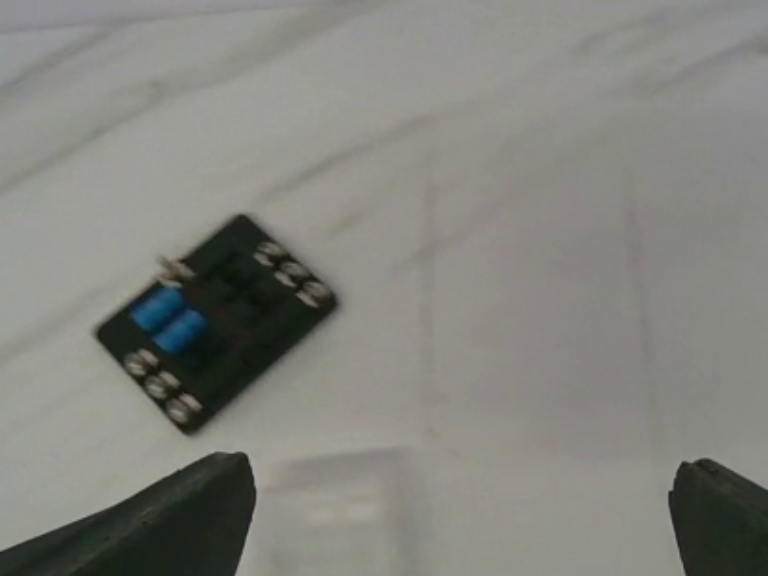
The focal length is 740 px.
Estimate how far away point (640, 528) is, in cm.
27.3
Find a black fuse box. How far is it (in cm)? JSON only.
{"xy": [226, 307], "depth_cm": 30.5}
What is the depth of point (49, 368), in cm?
31.0
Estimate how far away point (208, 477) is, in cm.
12.8
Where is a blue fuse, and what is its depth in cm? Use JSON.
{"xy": [176, 339], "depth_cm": 30.4}
